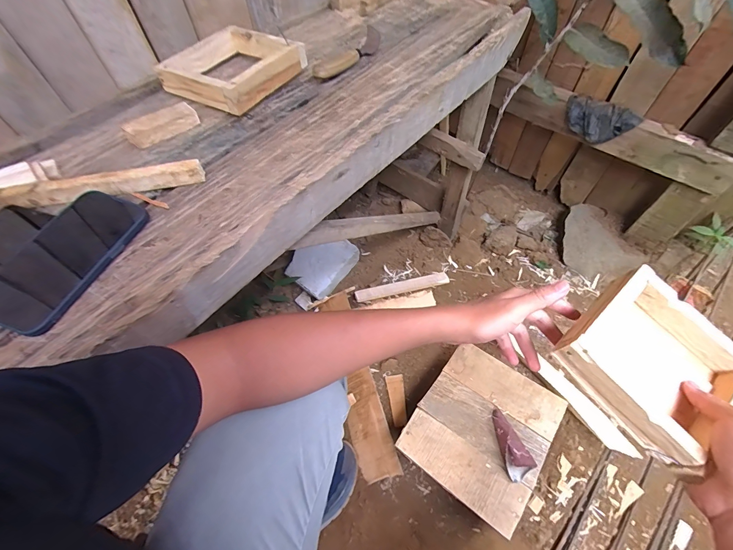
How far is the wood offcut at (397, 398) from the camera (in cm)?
80.6
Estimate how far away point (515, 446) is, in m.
0.61
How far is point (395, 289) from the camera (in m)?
0.99
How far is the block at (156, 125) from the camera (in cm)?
42.5
